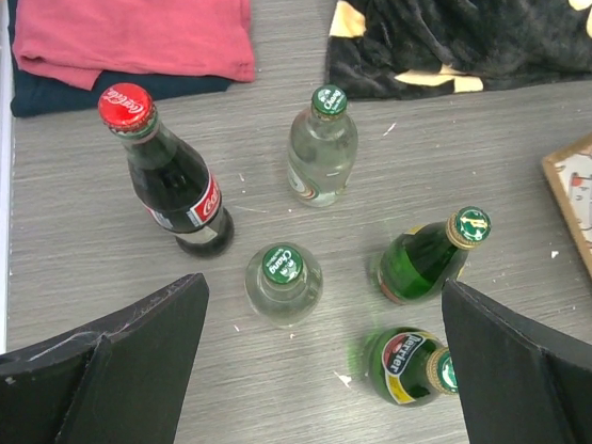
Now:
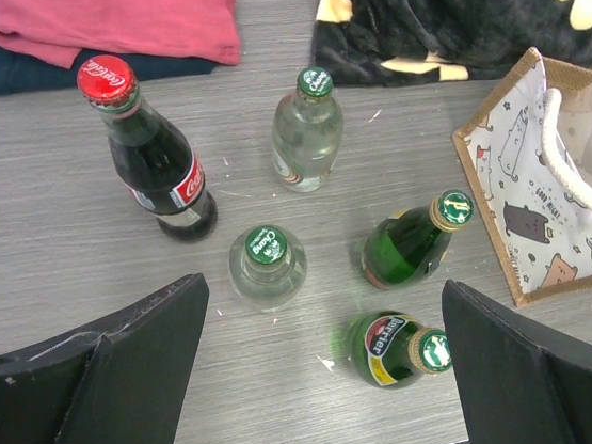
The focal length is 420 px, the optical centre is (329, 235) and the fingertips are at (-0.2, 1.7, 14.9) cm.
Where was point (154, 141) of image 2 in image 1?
[171, 163]
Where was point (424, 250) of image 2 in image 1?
[440, 266]
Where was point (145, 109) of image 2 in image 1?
[163, 133]
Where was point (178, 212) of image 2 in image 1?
[196, 231]
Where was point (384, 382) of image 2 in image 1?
[402, 400]
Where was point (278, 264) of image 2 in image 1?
[294, 283]
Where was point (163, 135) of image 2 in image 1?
[181, 156]
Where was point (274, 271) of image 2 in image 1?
[290, 289]
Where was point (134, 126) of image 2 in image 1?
[153, 150]
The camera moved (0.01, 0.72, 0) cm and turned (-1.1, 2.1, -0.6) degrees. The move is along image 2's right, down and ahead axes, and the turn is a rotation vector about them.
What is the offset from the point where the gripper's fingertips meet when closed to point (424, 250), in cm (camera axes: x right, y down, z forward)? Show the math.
Match in image 1: (440, 266)
Lens distortion: small
Without the rotation = (440, 266) rotated by (1.1, -2.1, 0.6) degrees = (423, 259)
Shift in y = 259 − 250 = 9 px, too small to triangulate
Depth by eye ≈ 33.2 cm
Right of the camera = (x − centre x) × depth ÷ focal length = (424 − 329) × 33.2 ÷ 420 = 7.5 cm
Down from the camera = (y − centre y) × depth ÷ focal length = (250 − 235) × 33.2 ÷ 420 = 1.2 cm
Offset = (right, down, depth) − fingertips = (7.5, 1.2, 33.2) − (-0.2, 1.7, 14.9) = (7.7, -0.5, 18.3) cm
Would the fingertips close on that exact spot? no
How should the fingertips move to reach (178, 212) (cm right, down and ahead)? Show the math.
Match in image 1: (196, 231)
Lens distortion: small
Without the rotation = (196, 231) rotated by (1.1, -2.1, 0.6) degrees = (179, 221)
Shift in y = 221 − 212 = 9 px, too small to triangulate
Depth by eye ≈ 34.3 cm
Right of the camera = (x − centre x) × depth ÷ focal length = (178 − 329) × 34.3 ÷ 420 = -12.3 cm
Down from the camera = (y − centre y) × depth ÷ focal length = (212 − 235) × 34.3 ÷ 420 = -1.9 cm
Offset = (right, down, depth) − fingertips = (-12.3, -1.9, 34.3) − (-0.2, 1.7, 14.9) = (-12.1, -3.6, 19.4) cm
Would the fingertips close on that exact spot? no
